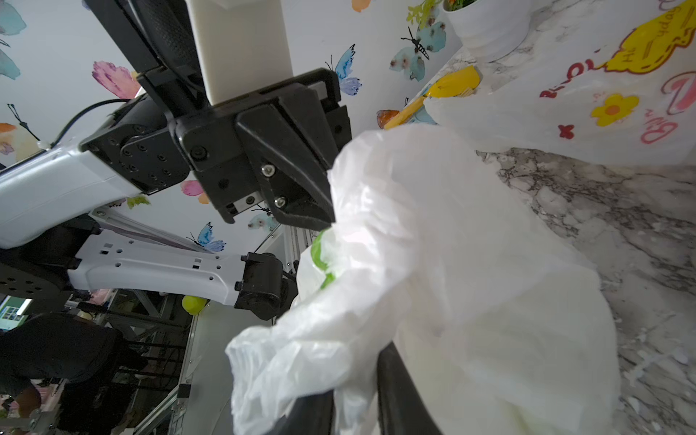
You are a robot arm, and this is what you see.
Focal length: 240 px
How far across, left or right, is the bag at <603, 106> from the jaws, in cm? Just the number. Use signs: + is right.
25.4
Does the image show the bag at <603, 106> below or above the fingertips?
above
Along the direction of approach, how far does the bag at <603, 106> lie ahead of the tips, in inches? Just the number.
8.1
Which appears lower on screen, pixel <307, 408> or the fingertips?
pixel <307, 408>
